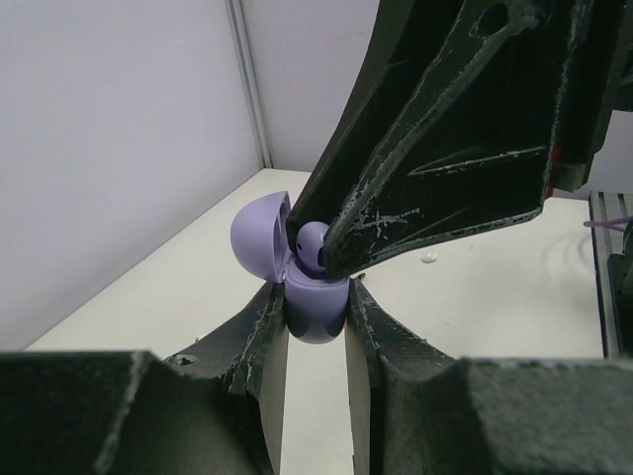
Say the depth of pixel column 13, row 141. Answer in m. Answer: 0.514 m
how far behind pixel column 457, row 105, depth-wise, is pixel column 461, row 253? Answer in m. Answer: 0.499 m
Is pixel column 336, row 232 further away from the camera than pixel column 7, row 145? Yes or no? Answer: No
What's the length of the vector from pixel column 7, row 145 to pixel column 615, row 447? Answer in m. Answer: 0.663 m
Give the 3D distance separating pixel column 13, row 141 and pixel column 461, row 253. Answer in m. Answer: 0.659 m
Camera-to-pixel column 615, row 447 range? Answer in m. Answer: 0.029 m
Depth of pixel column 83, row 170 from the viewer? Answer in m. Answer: 0.604 m
